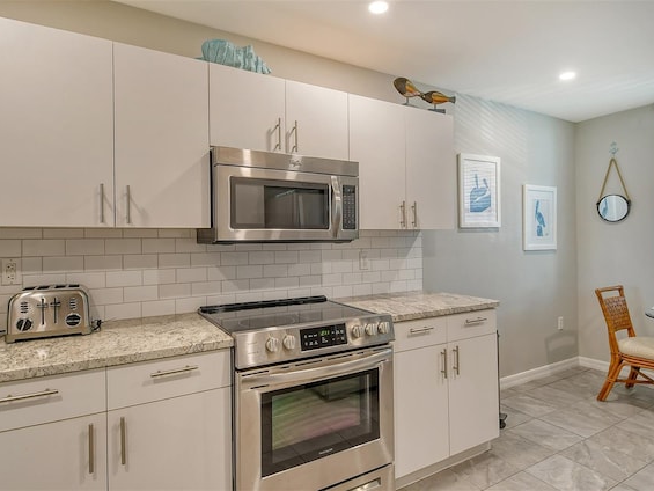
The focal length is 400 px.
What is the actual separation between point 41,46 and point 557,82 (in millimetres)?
3485

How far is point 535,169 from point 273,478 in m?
3.69

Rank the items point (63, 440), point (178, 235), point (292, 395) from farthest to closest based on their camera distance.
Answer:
point (178, 235), point (292, 395), point (63, 440)

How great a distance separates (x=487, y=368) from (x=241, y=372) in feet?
5.46

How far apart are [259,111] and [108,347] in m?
1.37

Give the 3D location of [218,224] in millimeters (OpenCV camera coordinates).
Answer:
(-539, -106, 1996)

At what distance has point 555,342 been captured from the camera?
13.6 feet

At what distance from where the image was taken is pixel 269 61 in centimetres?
261

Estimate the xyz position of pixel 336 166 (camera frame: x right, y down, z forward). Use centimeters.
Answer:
(5, -46, 232)

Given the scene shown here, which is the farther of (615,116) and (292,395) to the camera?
(615,116)

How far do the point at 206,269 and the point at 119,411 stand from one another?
0.96 m

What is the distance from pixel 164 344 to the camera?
165 centimetres

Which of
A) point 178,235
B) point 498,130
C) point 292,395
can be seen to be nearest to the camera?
point 292,395

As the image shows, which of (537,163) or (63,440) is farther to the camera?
(537,163)

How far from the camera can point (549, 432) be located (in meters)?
2.86

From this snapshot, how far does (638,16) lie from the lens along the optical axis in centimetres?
229

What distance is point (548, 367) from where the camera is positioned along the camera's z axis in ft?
13.3

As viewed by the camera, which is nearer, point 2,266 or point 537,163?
point 2,266

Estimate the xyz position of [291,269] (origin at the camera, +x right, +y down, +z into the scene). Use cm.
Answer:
(-23, 16, 264)

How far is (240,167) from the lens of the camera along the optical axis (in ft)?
6.67

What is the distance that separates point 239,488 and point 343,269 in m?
1.50

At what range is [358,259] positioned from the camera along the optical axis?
9.53 feet

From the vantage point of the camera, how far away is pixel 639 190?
12.6 feet
